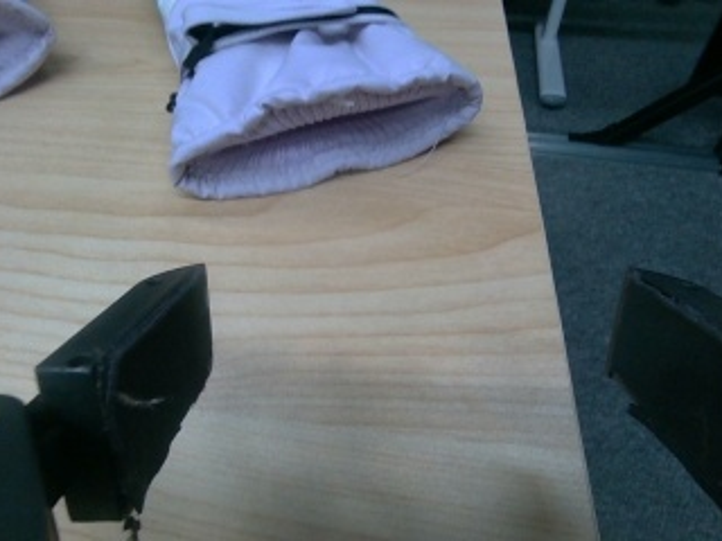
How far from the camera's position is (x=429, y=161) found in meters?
0.196

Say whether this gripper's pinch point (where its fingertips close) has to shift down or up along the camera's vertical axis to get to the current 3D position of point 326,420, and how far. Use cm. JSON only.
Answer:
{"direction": "down", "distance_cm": 3.2}

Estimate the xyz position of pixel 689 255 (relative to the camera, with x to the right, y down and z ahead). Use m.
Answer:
(0.669, -0.030, 0.994)

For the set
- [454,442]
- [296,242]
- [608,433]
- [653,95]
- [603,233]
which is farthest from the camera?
[653,95]

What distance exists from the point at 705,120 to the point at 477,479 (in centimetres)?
155.6

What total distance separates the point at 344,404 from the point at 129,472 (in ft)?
0.223

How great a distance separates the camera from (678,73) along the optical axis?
1492mm

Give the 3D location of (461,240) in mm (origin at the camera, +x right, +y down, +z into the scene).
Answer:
(34, -10, 167)

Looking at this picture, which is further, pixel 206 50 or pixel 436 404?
pixel 206 50

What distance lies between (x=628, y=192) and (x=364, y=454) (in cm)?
118.8

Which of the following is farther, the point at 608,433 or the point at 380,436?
the point at 608,433

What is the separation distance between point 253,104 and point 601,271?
37.31 inches

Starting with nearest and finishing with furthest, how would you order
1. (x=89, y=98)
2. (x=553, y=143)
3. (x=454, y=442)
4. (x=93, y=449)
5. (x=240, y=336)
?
1. (x=93, y=449)
2. (x=454, y=442)
3. (x=240, y=336)
4. (x=89, y=98)
5. (x=553, y=143)

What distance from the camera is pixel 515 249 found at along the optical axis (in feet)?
0.541

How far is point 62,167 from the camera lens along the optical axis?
0.641ft

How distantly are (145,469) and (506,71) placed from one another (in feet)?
0.798

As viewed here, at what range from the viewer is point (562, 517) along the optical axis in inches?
4.32

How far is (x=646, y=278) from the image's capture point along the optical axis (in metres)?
0.083

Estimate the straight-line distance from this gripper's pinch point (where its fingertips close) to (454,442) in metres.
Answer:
0.039

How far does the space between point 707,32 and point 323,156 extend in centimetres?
209.2

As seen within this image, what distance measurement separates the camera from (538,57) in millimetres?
1466

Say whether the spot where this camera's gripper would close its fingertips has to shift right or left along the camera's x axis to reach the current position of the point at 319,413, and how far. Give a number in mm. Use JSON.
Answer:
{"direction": "left", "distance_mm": 19}

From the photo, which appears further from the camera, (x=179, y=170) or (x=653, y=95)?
(x=653, y=95)

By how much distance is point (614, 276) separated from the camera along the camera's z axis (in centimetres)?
95.3

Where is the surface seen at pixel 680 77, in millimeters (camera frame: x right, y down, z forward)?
(969, -586, 1478)

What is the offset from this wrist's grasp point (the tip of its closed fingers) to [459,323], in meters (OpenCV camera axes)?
(0.020, 0.009, 0.032)

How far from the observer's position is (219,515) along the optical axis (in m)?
0.110
